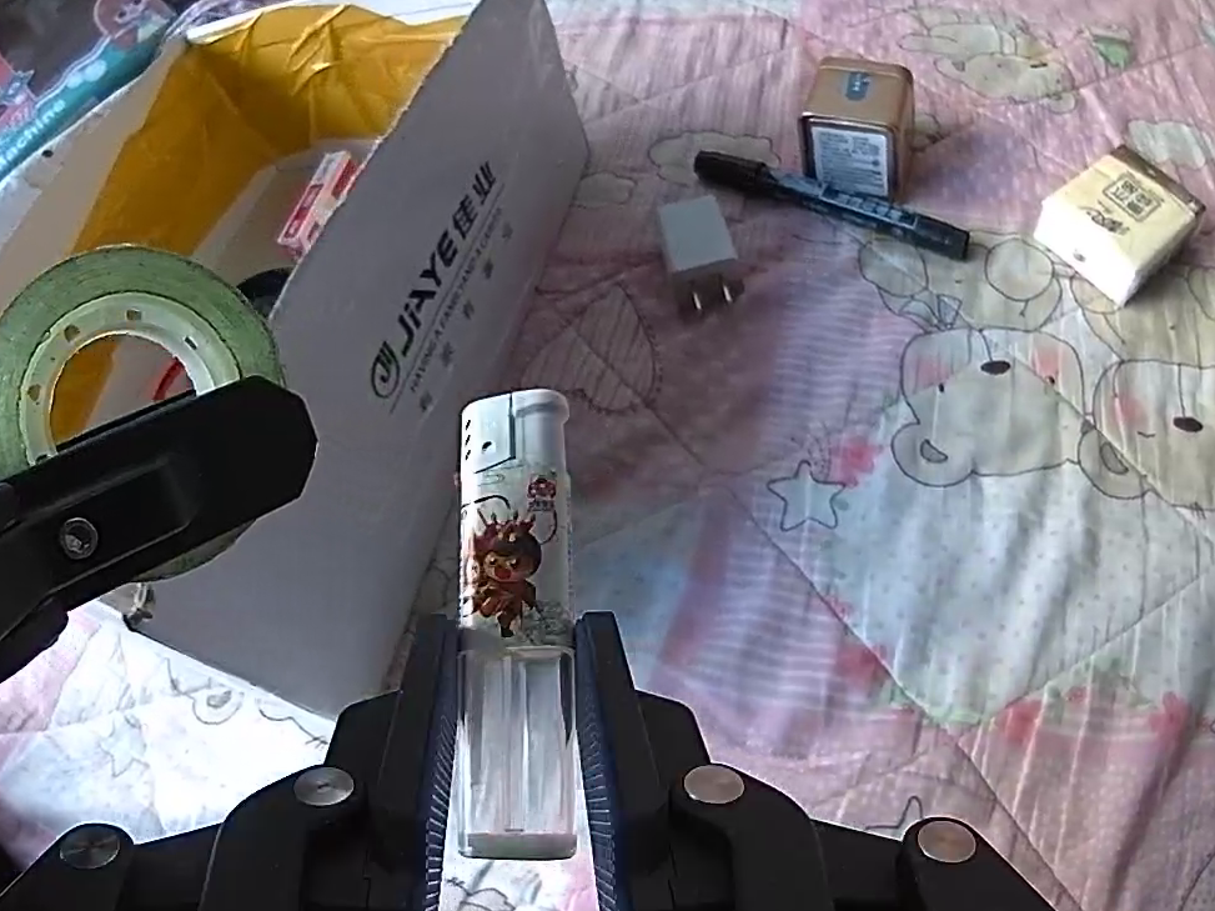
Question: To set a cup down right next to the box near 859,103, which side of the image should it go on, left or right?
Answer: Right

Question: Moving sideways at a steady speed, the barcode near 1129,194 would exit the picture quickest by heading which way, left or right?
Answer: Right

